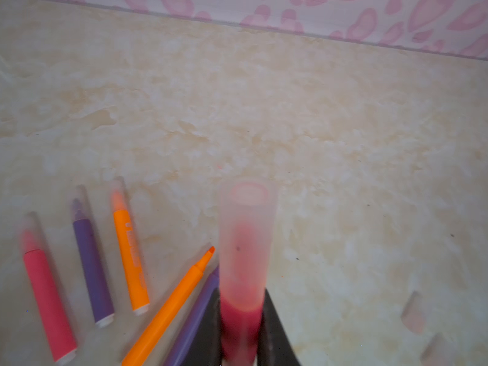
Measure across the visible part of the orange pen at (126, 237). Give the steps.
True size ~ 14.0 cm
Edges: (114, 179), (142, 313)
Apparent size = sqrt((142 - 114)**2 + (313 - 179)**2) = 137 px
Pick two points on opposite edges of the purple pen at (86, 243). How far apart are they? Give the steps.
True size ~ 13.9 cm
Edges: (74, 189), (106, 325)
Apparent size = sqrt((106 - 74)**2 + (325 - 189)**2) = 140 px
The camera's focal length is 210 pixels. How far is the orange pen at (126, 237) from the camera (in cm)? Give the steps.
Depth = focal length * true size / apparent size = 210 * 14.0 / 137 = 21.5 cm
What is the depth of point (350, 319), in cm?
22.2
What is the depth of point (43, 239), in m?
0.208
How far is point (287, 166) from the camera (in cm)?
28.5
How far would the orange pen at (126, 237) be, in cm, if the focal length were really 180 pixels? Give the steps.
Depth = focal length * true size / apparent size = 180 * 14.0 / 137 = 18.4 cm
